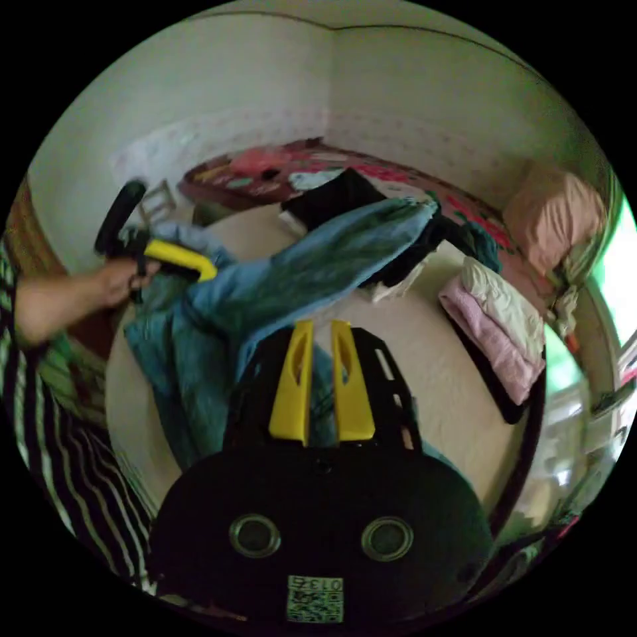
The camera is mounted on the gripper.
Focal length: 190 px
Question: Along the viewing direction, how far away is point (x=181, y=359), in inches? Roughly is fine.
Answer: Maybe 10in.

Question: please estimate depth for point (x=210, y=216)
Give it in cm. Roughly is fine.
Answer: About 124cm.

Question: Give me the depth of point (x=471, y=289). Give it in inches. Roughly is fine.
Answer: Roughly 12in from the viewpoint.

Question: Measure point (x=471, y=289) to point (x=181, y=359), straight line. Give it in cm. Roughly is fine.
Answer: Roughly 55cm in a straight line.

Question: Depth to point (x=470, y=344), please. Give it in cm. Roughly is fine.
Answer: Estimated at 32cm.

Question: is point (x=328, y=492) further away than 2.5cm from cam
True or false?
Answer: true

